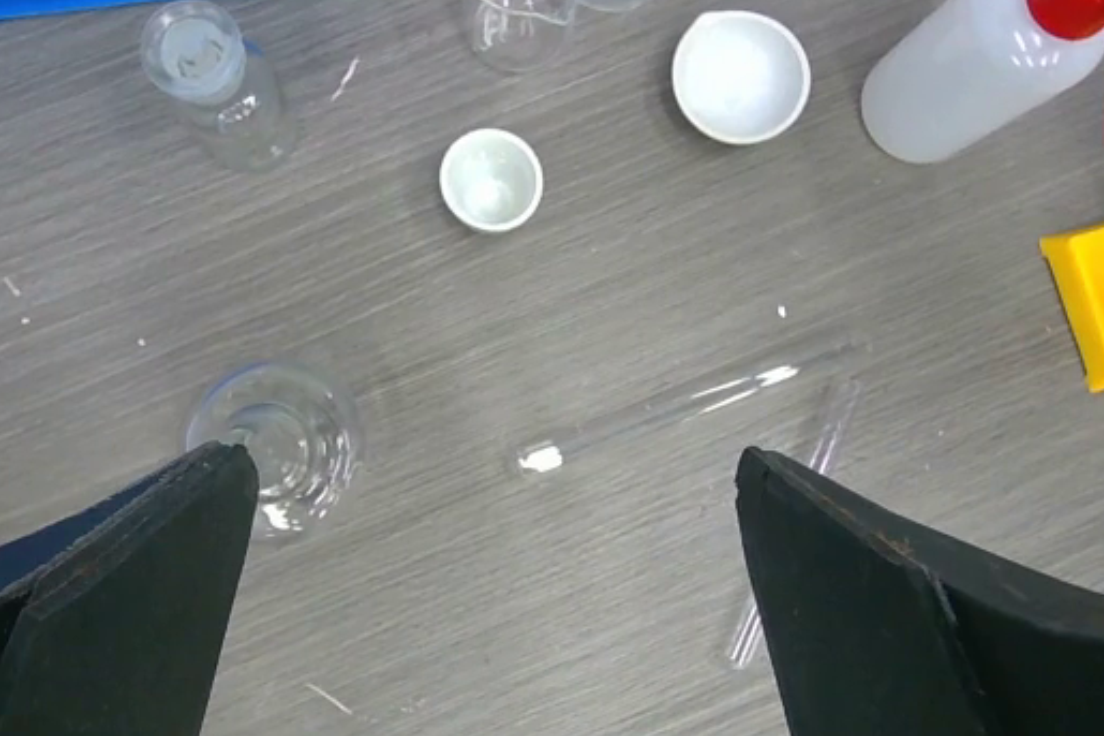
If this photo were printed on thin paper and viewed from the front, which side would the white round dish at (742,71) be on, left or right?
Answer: right
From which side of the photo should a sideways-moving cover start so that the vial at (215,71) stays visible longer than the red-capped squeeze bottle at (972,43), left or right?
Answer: right
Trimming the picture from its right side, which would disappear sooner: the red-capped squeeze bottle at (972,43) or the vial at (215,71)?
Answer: the red-capped squeeze bottle
